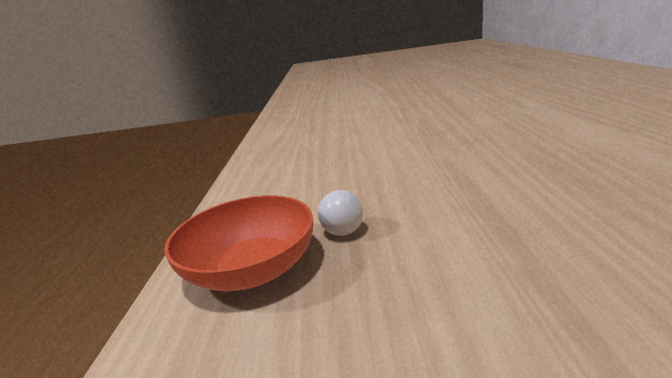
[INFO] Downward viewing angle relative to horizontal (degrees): 24
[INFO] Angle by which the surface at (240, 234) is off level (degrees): 38
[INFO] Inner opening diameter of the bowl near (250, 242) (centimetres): 10.9
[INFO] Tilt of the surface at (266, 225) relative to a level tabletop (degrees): 45
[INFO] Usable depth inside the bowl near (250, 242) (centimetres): 3.1
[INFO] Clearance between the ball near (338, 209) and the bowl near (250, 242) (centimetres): 1.1
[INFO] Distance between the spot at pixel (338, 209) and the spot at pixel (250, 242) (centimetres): 8.6
